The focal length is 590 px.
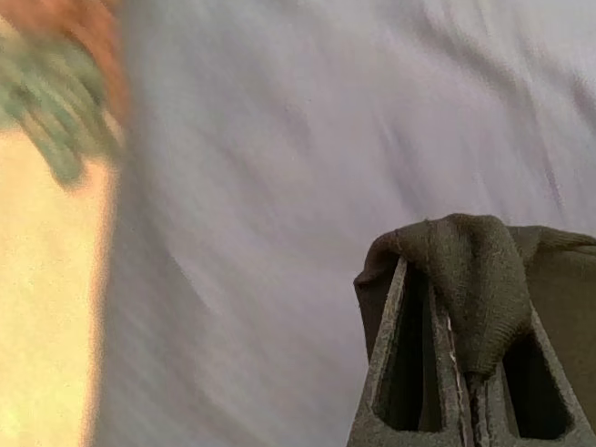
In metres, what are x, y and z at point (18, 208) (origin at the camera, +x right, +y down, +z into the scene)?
(-0.404, -0.018, 0.955)

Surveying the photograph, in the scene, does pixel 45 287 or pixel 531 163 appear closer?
pixel 531 163

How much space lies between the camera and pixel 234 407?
0.246 meters

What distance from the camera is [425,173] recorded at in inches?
11.24

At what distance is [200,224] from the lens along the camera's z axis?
27.7 cm

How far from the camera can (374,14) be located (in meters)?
0.321

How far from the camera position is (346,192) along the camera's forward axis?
27.9cm

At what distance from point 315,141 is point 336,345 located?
0.324 feet

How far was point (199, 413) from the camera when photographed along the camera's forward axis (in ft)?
0.819

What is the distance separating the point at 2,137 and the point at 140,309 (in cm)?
82.1

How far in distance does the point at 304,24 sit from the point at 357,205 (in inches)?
4.05

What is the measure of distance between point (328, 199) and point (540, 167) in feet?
0.367

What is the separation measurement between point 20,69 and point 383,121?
2.880 feet

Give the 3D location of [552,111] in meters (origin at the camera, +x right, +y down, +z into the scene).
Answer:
(0.136, -0.061, 0.306)

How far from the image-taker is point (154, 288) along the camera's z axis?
0.282 m

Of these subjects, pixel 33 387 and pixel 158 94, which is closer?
pixel 158 94

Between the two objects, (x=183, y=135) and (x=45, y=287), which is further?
(x=45, y=287)

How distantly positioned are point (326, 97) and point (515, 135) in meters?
0.099

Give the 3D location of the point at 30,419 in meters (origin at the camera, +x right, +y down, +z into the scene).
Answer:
(-0.353, 0.264, 0.840)

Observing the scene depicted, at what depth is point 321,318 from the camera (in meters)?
0.255

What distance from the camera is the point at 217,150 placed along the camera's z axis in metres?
0.288
